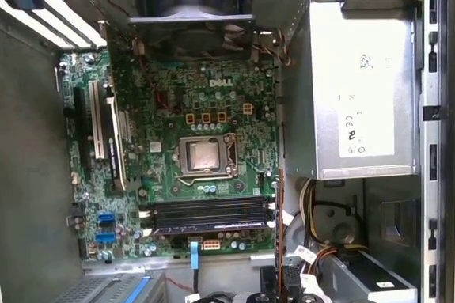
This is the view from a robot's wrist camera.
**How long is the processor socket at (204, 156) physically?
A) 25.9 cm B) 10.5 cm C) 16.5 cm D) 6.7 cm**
D

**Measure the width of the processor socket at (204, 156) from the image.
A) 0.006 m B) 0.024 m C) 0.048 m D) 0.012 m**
C

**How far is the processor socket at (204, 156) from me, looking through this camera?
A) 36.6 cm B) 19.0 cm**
A

